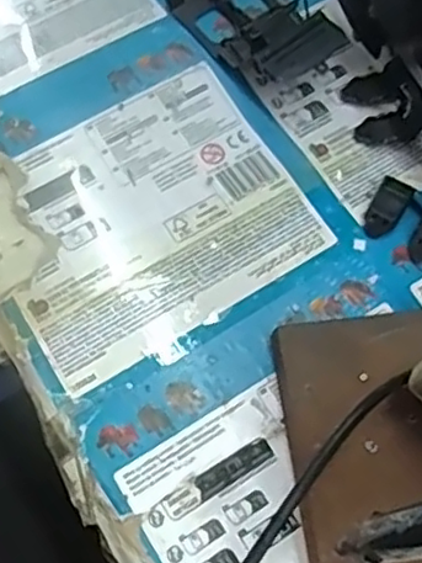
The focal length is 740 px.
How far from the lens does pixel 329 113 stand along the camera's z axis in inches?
13.98

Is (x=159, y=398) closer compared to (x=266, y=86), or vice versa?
(x=159, y=398)

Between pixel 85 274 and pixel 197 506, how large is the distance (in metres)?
0.104

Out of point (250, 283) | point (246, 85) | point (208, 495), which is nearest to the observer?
point (208, 495)

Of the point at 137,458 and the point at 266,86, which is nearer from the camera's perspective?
the point at 137,458

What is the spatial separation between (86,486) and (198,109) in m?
0.176

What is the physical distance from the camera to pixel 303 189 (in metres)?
0.340

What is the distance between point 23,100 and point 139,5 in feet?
0.261

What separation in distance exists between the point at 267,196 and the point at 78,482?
5.77 inches

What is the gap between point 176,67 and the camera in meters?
0.353

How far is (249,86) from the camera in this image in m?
0.354

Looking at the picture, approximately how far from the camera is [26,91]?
0.342 metres

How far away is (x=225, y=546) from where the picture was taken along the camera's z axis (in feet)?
0.930

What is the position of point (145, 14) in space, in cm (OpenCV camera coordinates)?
(-3.3, -13.4, 36.2)

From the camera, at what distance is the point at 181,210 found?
328mm

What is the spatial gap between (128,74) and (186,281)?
0.107 meters

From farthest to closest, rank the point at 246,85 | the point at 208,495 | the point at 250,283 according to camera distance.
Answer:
the point at 246,85
the point at 250,283
the point at 208,495

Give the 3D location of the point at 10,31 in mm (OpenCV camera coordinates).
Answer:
(-99, -124, 355)

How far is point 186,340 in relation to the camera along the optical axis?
31.0cm

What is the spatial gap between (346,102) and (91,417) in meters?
0.189

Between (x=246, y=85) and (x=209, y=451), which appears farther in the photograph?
(x=246, y=85)

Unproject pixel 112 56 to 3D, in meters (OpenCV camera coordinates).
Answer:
(-0.048, -0.109, 0.351)

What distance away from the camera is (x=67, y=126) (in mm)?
337
